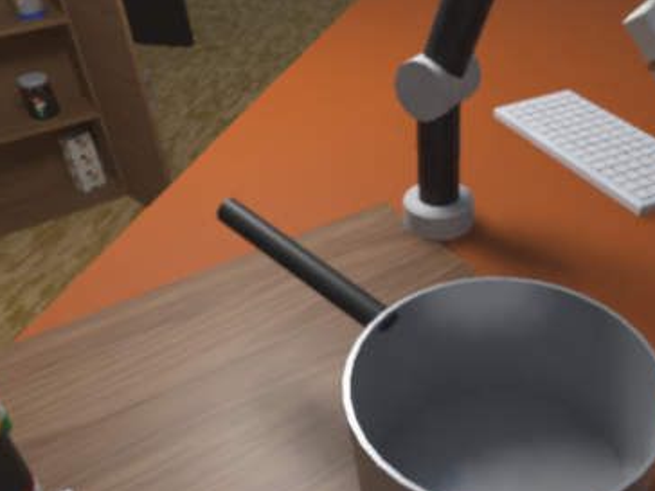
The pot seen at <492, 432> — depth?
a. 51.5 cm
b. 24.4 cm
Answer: a. 51.5 cm
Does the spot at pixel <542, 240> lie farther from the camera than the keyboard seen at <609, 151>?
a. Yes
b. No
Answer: b. No
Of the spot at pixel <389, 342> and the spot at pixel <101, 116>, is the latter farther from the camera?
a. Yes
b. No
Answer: a. Yes
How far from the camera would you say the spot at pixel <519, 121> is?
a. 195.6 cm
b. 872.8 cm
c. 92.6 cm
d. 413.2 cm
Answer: c. 92.6 cm
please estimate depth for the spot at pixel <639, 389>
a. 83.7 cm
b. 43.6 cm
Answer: b. 43.6 cm
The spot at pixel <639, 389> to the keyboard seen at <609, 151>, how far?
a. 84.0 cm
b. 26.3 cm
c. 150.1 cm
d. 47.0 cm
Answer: d. 47.0 cm
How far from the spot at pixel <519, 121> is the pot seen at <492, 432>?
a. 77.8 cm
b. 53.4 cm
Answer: b. 53.4 cm
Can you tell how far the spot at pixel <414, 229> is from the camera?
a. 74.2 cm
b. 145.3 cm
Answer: a. 74.2 cm
